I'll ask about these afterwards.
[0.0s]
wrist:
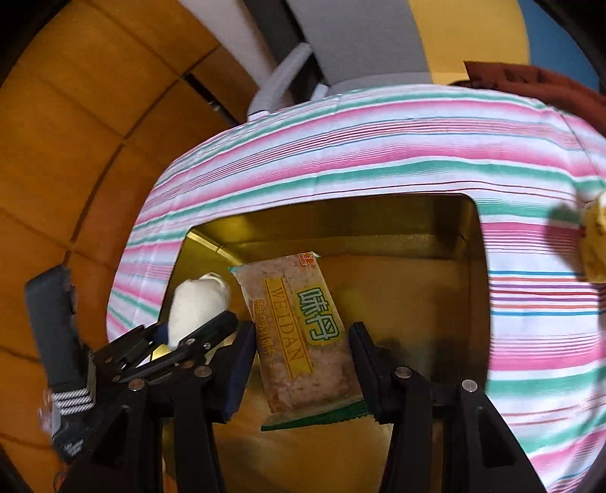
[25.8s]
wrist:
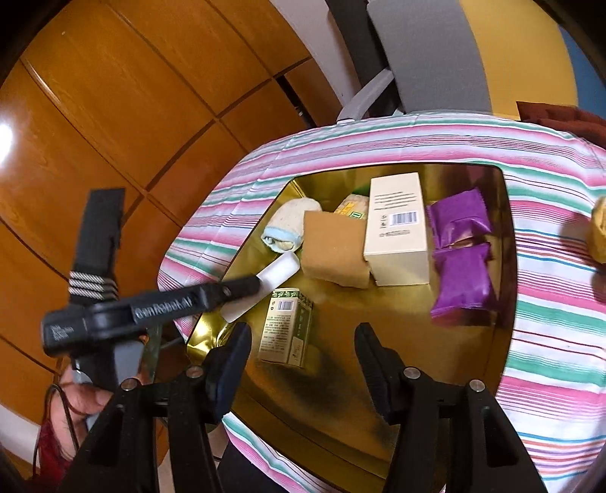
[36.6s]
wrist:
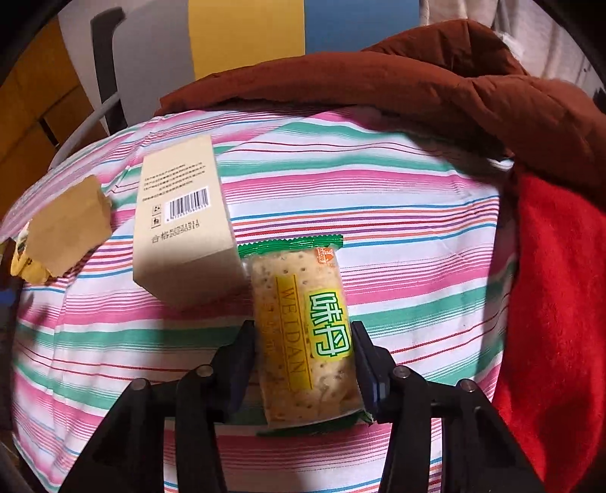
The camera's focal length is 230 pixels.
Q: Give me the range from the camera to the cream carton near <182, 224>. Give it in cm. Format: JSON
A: {"answer_cm": 9.6}
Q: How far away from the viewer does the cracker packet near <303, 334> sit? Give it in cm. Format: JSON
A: {"answer_cm": 10.2}
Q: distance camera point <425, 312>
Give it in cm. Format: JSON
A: {"answer_cm": 12.7}
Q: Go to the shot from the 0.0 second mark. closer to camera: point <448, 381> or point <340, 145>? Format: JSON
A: {"answer": "point <448, 381>"}
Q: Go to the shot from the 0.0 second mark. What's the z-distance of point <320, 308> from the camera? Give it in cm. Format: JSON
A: {"answer_cm": 11.7}
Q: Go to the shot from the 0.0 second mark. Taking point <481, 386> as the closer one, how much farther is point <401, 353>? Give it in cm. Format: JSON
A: {"answer_cm": 6.8}
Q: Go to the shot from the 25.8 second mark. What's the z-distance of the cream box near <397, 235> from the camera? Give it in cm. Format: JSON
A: {"answer_cm": 16.6}
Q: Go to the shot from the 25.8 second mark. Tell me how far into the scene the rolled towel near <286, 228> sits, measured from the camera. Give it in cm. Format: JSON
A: {"answer_cm": 26.9}
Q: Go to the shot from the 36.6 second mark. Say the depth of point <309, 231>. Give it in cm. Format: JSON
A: {"answer_cm": 15.5}
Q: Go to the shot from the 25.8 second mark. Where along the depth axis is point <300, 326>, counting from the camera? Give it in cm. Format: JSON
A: {"answer_cm": 20.8}
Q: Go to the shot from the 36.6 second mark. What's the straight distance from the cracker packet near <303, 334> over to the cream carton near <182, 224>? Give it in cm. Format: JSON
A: {"answer_cm": 7.5}
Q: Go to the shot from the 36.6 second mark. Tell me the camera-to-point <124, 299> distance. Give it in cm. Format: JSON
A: {"answer_cm": 12.8}
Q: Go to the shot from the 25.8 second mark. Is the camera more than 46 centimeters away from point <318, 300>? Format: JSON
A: {"answer": false}
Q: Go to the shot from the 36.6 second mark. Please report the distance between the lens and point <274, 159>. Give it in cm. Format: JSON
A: {"answer_cm": 18.4}
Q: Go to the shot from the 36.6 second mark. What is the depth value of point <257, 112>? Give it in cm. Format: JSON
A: {"answer_cm": 22.1}
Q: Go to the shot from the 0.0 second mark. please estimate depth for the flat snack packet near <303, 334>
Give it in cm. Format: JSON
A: {"answer_cm": 10.9}
